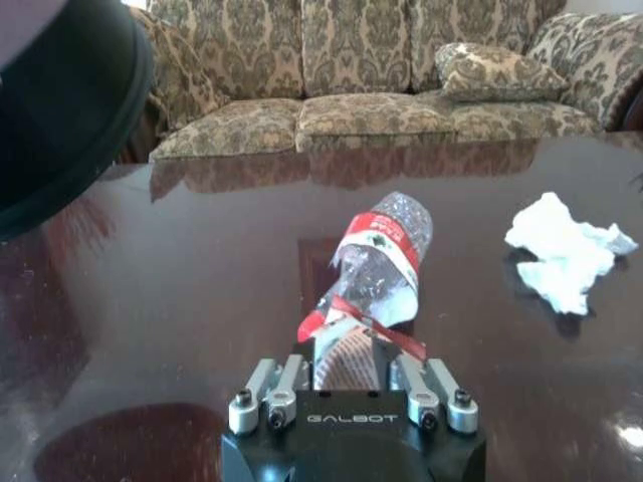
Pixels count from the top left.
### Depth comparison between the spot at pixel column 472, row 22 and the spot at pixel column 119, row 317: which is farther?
spot at pixel column 472, row 22

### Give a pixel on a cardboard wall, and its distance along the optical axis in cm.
No cardboard wall in this image

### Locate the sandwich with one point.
Not in frame

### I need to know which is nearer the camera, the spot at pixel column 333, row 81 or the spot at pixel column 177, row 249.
spot at pixel column 177, row 249

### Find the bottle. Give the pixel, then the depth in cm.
column 382, row 263, 32.7 cm

